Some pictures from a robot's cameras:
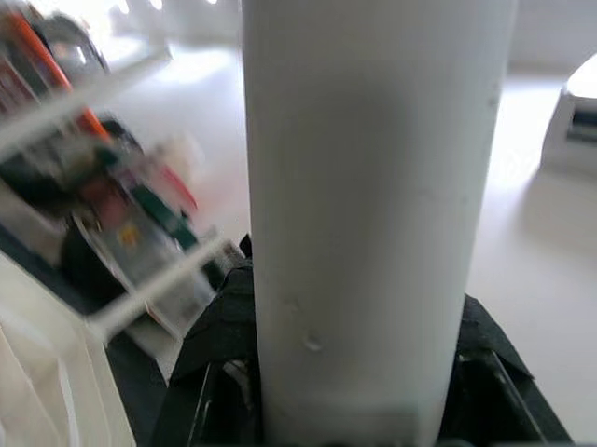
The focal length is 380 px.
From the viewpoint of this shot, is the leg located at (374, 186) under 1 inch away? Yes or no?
no
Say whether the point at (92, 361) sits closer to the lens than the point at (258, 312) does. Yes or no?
no
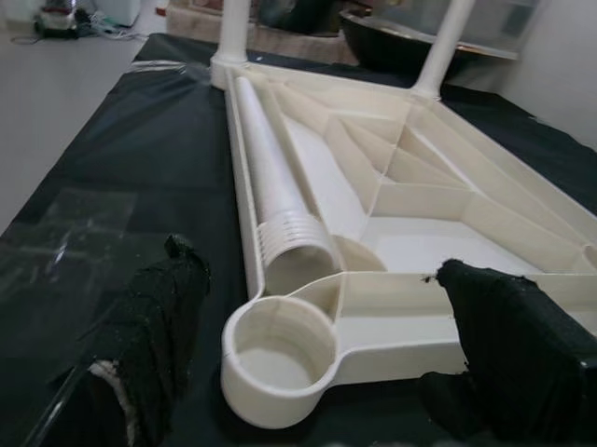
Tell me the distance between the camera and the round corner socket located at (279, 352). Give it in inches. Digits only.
7.9
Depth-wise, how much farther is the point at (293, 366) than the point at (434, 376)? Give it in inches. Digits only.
4.0
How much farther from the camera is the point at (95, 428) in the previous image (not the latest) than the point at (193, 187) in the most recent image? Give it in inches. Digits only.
5.5
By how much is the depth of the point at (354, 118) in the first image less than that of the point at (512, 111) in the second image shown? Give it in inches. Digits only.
30.2
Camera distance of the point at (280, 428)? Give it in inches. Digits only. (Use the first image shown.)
2.4
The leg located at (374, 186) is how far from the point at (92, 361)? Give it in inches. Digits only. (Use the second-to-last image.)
26.7
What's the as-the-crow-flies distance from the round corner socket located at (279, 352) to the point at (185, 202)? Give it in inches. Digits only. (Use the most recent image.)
6.3
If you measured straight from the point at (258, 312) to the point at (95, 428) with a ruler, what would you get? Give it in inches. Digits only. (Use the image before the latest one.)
21.2
